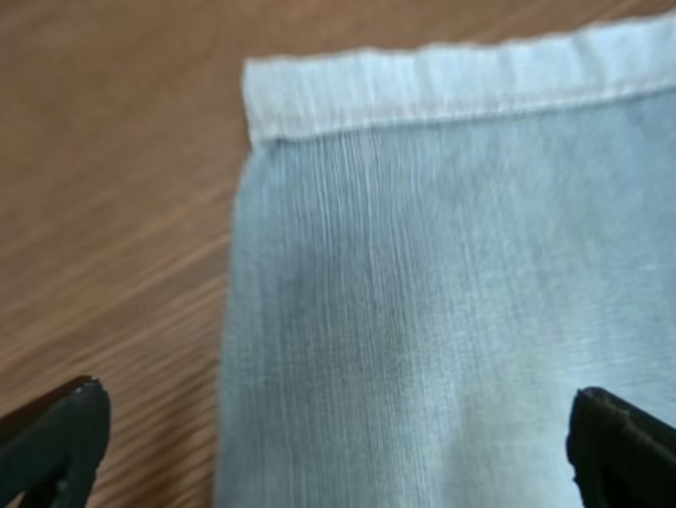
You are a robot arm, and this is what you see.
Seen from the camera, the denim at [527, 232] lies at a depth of 198mm.
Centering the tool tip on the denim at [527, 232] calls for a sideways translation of 72mm right.
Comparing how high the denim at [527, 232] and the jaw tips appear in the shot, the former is higher.
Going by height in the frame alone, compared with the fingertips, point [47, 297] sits higher.
